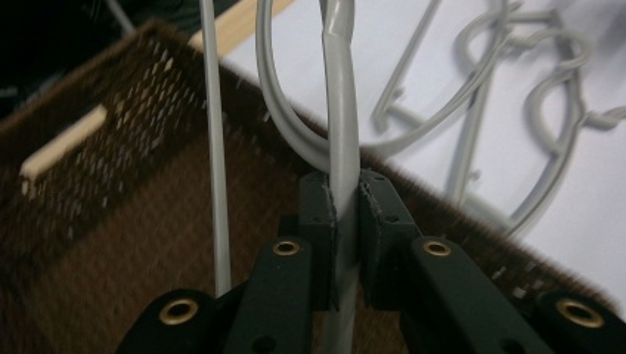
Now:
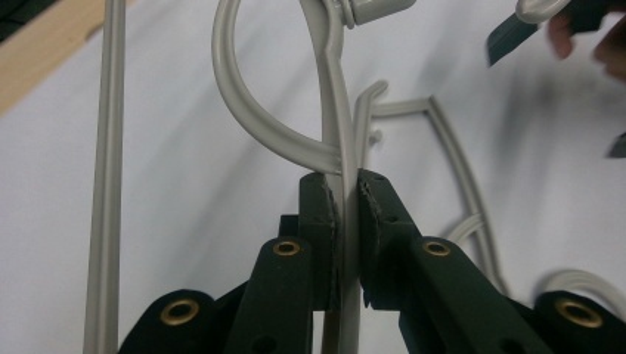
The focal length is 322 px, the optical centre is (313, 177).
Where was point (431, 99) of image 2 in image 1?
[554, 13]
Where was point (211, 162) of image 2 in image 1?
[404, 35]
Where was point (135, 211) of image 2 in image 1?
[362, 51]
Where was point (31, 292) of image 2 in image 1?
[314, 76]
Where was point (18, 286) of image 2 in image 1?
[308, 73]
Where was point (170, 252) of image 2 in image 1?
[382, 70]
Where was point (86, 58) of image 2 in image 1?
out of view
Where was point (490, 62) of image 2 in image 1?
out of view
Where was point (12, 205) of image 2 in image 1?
[301, 41]
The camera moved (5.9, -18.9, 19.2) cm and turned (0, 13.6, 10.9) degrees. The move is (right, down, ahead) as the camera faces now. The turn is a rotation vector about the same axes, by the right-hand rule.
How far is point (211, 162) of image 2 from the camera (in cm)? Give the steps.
Match in image 1: (404, 35)
Lens distortion: small
Corrected for the turn = (404, 35) rotated by (0, -13.6, -10.9) degrees = (298, 32)
Shift in y = 32 - 162 = -130 px
Pixels from centre = 32 - 177 = -145 px
Depth = (focal length * move down - pixels from centre * move ahead) / shift = (322 * (-18.9) - (-145) * 19.2) / (-130) = (-6085.8 - (-2784)) / (-130) = -3301.8 / (-130) = 25.4 cm
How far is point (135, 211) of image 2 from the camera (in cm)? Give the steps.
Match in image 1: (362, 51)
Lens distortion: small
Corrected for the turn = (362, 51) rotated by (0, -13.6, -10.9) degrees = (261, 51)
Shift in y = 51 - 211 = -160 px
Pixels from centre = 51 - 177 = -126 px
Depth = (focal length * move down - pixels from centre * move ahead) / shift = (322 * (-18.9) - (-126) * 19.2) / (-160) = (-6085.8 - (-2419.2)) / (-160) = -3666.6 / (-160) = 22.9 cm
